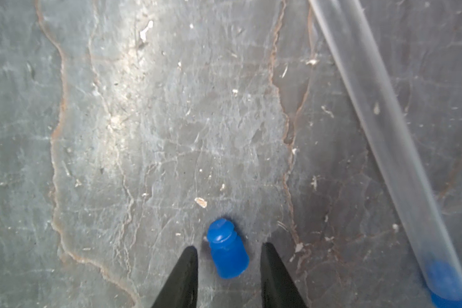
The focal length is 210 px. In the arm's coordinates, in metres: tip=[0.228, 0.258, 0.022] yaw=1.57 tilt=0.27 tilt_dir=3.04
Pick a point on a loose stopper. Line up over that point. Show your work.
Loose stopper: pixel (228, 255)
Going straight down, the gripper lands at: (226, 253)
Gap right in the image ≈ 0.001 m
Gap up in the image ≈ -0.001 m
Image right, in the arm's axes = (cos(yaw), sin(yaw)) = (cos(1.57), sin(1.57)) = (0.001, 1.000)
Image up, in the arm's axes = (-sin(yaw), cos(yaw)) = (-1.000, 0.001)
Move = gap right × image right + gap up × image up = 0.001 × (0.001, 1.000) + (-0.001) × (-1.000, 0.001) = (0.001, 0.001) m
Target = tip + move = (0.228, 0.258) + (0.001, 0.001) = (0.229, 0.259) m
Distance to move = √(0.001² + 0.001²) = 0.001 m
Lined up to begin with (within 0.02 m)? 0.001 < 0.02, so yes
